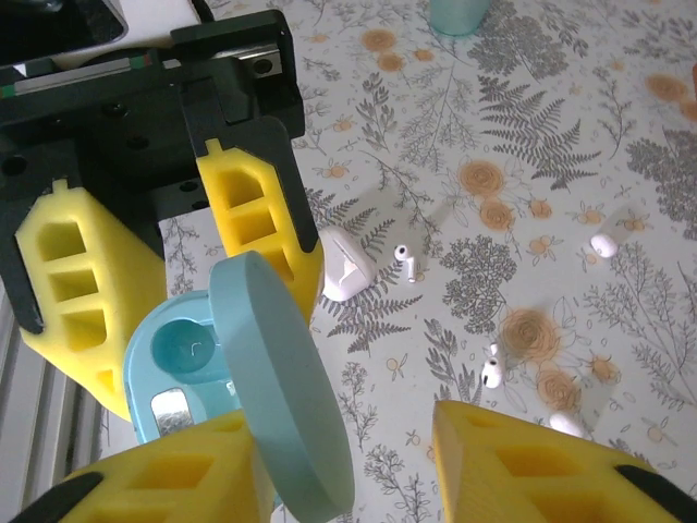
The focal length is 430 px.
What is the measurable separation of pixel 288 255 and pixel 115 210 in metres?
0.055

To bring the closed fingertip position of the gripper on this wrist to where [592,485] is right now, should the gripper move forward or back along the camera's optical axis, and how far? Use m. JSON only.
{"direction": "back", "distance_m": 0.035}

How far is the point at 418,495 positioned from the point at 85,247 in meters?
0.240

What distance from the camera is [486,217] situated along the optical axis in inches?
14.27

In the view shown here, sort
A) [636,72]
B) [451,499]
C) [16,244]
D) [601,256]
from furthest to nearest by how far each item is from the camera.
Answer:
[636,72] → [601,256] → [16,244] → [451,499]

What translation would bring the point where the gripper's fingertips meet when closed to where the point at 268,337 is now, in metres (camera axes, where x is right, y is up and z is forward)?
(-0.017, 0.021, -0.011)

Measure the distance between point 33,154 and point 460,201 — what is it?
0.317 metres

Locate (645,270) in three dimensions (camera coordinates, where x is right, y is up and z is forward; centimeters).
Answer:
(23.5, -0.8, 33.6)

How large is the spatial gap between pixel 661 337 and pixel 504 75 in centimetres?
29.5

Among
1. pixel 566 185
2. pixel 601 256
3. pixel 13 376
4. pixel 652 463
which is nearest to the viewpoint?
pixel 652 463

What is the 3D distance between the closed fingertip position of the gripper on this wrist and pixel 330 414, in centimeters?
0.7

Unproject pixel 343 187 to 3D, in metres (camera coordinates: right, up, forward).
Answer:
(-0.007, 0.065, 0.379)

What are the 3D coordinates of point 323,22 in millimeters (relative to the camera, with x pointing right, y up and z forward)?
(-33, 280, 496)

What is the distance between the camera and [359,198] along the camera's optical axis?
0.373 m

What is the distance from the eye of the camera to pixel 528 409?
288 millimetres

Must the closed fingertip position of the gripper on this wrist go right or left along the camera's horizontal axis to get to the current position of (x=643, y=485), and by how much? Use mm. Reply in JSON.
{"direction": "right", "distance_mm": 39}

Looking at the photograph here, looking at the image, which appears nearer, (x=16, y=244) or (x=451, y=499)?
(x=451, y=499)

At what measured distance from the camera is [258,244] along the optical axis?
0.117m

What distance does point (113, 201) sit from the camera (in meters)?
0.126

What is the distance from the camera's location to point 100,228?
0.369ft

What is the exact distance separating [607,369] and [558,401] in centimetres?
4.5

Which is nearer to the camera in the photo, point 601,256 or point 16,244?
point 16,244

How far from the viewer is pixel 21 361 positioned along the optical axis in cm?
30.7

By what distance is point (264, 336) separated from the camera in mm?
81

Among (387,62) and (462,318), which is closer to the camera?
(462,318)

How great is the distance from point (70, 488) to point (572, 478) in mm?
72

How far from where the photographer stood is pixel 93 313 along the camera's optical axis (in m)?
0.111
